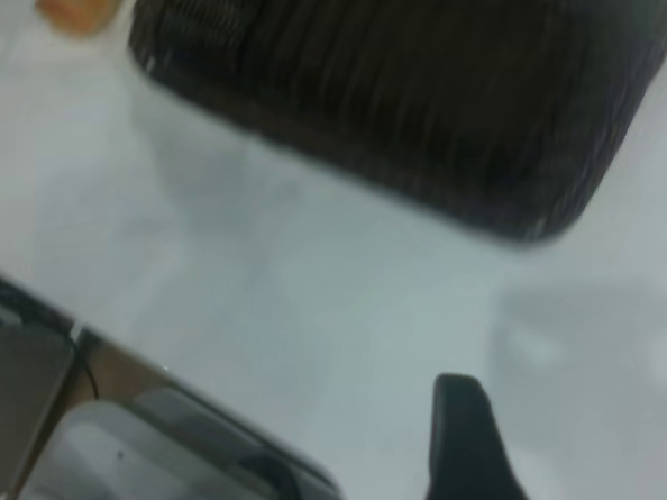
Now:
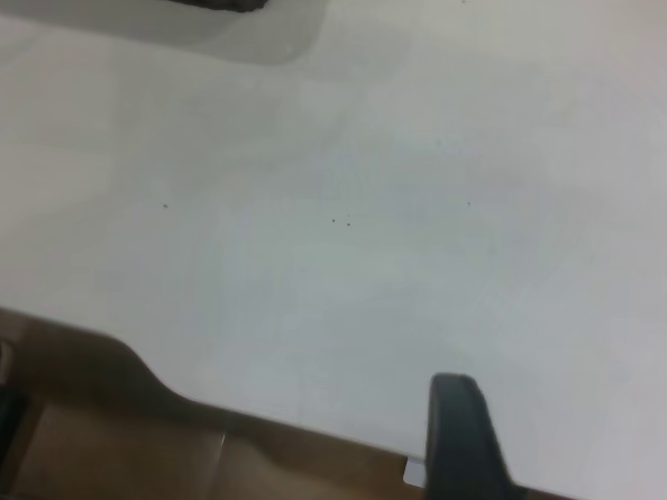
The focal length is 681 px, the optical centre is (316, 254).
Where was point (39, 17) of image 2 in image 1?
[305, 158]
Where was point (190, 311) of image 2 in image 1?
[388, 481]
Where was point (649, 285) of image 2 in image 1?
out of view
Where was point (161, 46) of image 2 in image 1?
[409, 210]
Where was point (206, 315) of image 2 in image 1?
[400, 488]
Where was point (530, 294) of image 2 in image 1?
out of view
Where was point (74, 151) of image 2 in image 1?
[315, 301]
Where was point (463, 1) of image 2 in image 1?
out of view
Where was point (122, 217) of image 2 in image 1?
[346, 376]
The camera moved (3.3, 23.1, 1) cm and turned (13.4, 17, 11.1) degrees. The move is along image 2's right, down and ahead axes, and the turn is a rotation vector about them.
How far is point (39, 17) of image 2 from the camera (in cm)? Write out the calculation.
In image 1: (305, 158)
Lens distortion: small
Corrected for the turn = (305, 158) rotated by (-13.4, -17, -11.1) degrees = (93, 342)
Shift in y = 342 - 17 = 325 px
Pixels from centre = 342 - 254 = 88 px
Depth = (focal length * move down - pixels from centre * move ahead) / shift = (681 * 23.1 - 88 * 1) / 325 = (15731.1 - 88) / 325 = 15643.1 / 325 = 48.1 cm
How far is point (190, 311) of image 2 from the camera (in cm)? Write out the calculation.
In image 1: (388, 481)
Lens distortion: small
Corrected for the turn = (388, 481) rotated by (-13.4, -17, -11.1) degrees = (246, 677)
Shift in y = 677 - 311 = 366 px
Pixels from centre = 677 - 254 = 423 px
Depth = (focal length * move down - pixels from centre * move ahead) / shift = (681 * 23.1 - 423 * 1) / 366 = (15731.1 - 423) / 366 = 15308.1 / 366 = 41.8 cm
